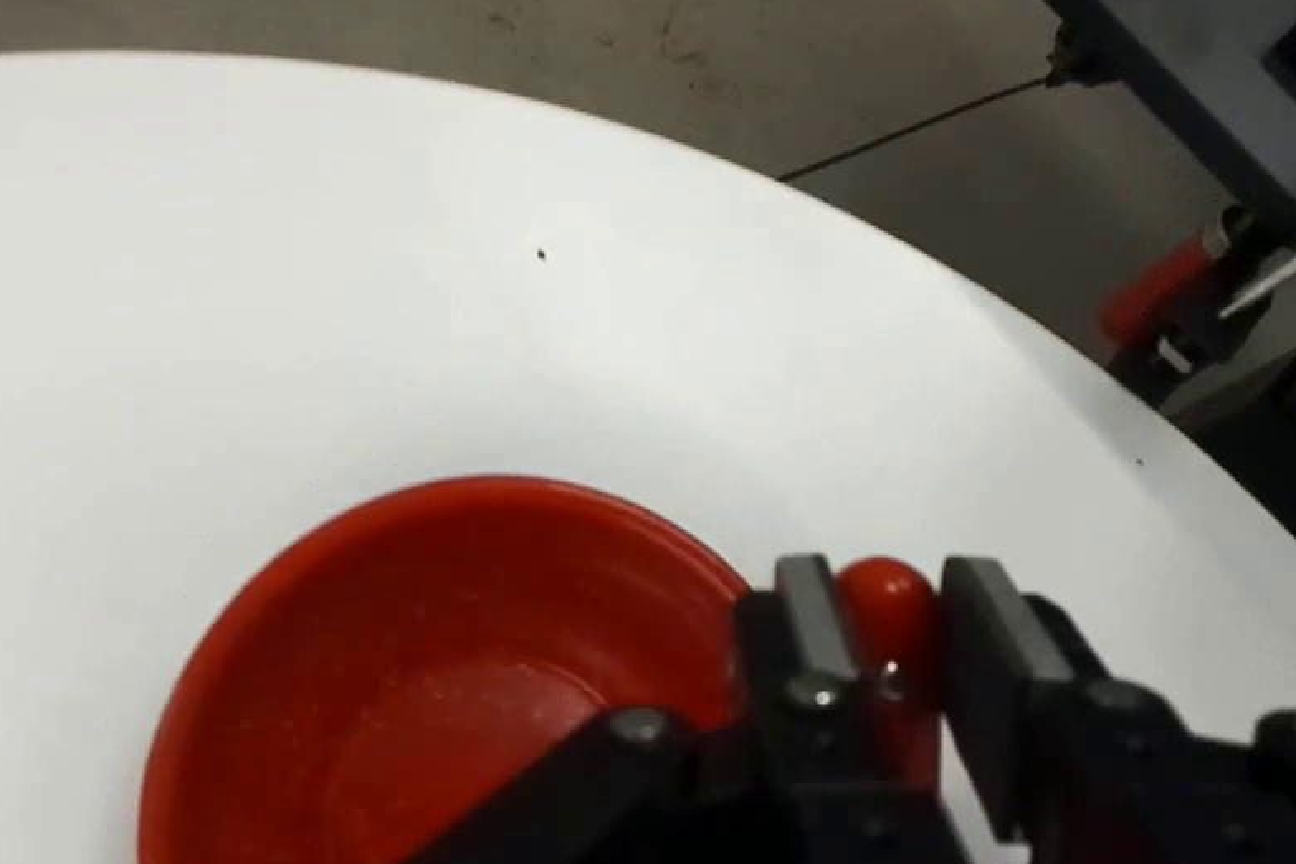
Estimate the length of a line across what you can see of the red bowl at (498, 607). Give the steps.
Real size ≈ 14.1 cm
Edge pixels: (139, 840), (684, 534)
Size in the image = √((684 − 139)² + (840 − 534)²) = 625 px
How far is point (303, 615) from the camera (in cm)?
29.2
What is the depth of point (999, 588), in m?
0.159
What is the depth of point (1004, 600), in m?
0.155
